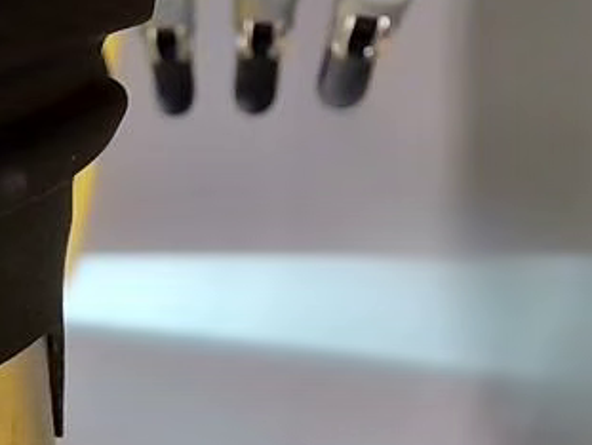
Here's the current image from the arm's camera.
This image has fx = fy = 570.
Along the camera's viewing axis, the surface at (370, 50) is 0.19 m out.
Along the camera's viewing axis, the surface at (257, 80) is 0.21 m out.
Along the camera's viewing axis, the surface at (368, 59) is 0.19 m out.
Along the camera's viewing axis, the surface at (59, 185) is 0.07 m out.
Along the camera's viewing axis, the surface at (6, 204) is 0.06 m out.
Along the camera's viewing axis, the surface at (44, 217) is 0.07 m out.
